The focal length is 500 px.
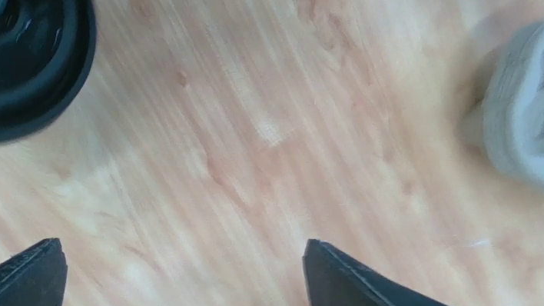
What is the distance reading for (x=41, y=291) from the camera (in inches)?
4.58

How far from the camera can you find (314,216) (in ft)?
1.12

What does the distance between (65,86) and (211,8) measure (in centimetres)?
15.3

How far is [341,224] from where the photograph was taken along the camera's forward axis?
350 millimetres

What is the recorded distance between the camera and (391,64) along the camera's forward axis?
1.208 ft

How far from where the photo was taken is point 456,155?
393 mm

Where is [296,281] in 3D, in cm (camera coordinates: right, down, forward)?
(1.6, 8.6, 33.5)

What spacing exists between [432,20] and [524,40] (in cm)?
6.2

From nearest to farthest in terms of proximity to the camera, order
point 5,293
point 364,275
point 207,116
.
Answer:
point 5,293, point 364,275, point 207,116

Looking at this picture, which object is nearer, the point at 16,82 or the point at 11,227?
the point at 16,82

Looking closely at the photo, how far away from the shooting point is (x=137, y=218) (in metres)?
0.29

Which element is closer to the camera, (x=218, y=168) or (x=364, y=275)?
(x=364, y=275)

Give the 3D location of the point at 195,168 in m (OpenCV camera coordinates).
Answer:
(-0.048, 0.010, 0.304)

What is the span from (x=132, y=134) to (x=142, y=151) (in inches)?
0.46

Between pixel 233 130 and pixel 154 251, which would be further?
pixel 233 130

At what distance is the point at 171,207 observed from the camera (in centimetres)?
29.7

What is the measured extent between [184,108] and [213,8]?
0.212ft

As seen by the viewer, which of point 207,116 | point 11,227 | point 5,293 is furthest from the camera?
point 207,116

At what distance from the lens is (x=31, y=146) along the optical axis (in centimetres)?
26.1

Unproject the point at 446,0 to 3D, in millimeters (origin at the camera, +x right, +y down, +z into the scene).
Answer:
(121, -108, 389)

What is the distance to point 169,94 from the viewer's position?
0.30 m

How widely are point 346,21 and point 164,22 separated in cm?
12.6

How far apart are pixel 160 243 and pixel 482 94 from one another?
265 mm
